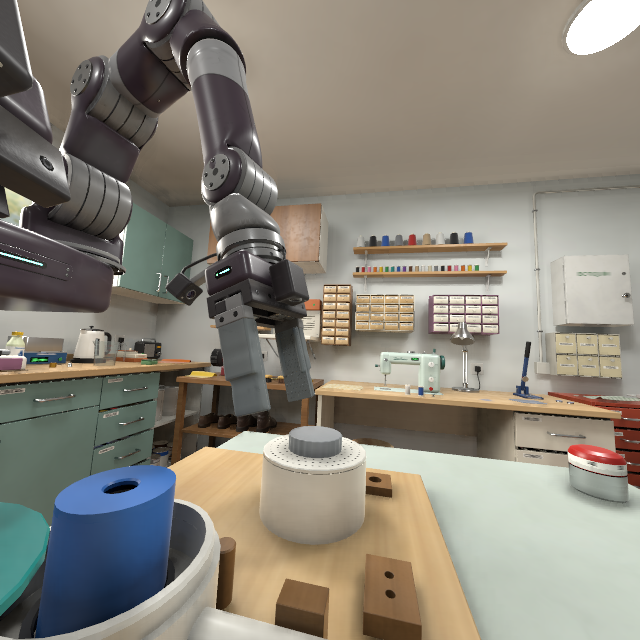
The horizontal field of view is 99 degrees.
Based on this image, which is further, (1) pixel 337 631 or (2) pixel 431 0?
(2) pixel 431 0

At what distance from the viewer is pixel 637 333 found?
1823 mm

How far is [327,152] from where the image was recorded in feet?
6.118

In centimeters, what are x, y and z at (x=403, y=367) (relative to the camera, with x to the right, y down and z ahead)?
(64.2, 36.5, 209.1)

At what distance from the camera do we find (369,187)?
2.237 meters

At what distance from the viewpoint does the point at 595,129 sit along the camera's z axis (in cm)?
158.2

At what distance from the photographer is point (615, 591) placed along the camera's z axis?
229 mm

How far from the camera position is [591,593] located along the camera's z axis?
8.89 inches

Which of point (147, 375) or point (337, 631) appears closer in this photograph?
point (337, 631)

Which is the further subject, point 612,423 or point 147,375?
point 147,375

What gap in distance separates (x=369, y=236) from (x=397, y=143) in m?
0.682

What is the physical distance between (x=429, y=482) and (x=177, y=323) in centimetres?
260.3

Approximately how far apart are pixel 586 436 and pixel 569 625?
1.648 meters

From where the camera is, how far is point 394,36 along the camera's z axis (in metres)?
1.165

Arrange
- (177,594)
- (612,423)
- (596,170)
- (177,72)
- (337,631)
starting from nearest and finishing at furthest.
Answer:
(177,594)
(337,631)
(177,72)
(612,423)
(596,170)

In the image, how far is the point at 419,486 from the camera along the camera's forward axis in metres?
0.359

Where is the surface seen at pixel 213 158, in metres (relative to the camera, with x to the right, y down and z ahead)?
(-0.107, -0.162, 0.274)

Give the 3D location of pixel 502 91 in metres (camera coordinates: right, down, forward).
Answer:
(0.928, -1.162, 1.383)

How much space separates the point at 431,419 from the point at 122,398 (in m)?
2.032

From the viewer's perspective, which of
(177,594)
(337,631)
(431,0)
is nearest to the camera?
(177,594)

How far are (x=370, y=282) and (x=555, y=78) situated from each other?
1443mm

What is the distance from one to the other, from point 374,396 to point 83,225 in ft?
4.662

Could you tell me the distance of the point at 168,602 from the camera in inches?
4.79
